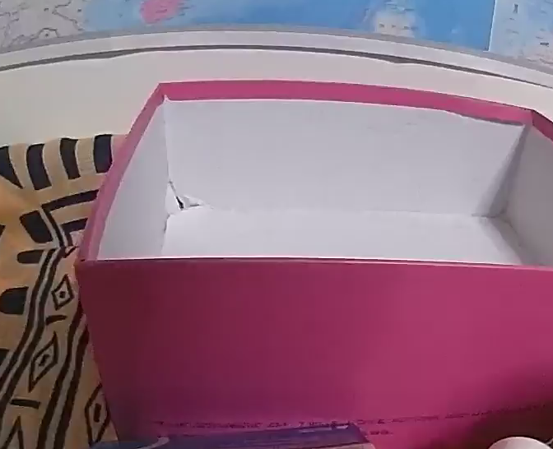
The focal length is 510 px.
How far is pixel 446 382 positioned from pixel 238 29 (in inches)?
12.80

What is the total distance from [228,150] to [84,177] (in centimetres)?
11.7

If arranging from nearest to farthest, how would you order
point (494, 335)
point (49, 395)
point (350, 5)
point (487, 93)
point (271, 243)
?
point (494, 335) < point (49, 395) < point (271, 243) < point (350, 5) < point (487, 93)

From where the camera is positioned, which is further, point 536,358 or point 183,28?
point 183,28

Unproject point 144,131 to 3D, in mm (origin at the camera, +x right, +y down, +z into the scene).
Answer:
(-74, -55, 282)

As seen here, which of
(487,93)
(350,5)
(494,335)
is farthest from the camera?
(487,93)

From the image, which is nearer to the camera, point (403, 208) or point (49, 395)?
point (49, 395)

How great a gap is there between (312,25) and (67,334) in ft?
0.986

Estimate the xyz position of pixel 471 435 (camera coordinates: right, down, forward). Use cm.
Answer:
(8.8, 8.9, 19.9)

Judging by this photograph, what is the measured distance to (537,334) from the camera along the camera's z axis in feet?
0.555

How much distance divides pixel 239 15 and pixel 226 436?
33.2cm

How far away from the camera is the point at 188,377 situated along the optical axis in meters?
0.168

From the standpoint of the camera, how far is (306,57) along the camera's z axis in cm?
41.0

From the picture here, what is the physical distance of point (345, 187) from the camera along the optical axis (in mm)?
400

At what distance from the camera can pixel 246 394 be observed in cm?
17.4

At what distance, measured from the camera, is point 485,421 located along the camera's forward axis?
194mm

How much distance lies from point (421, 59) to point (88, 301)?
362 millimetres

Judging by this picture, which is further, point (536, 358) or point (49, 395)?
point (49, 395)

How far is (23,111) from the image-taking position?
410 millimetres

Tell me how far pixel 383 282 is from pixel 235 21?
0.311 metres

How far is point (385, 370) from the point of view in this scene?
0.172m

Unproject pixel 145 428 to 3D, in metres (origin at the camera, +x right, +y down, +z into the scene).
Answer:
(-0.052, 0.078, 0.181)

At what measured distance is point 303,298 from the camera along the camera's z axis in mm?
155
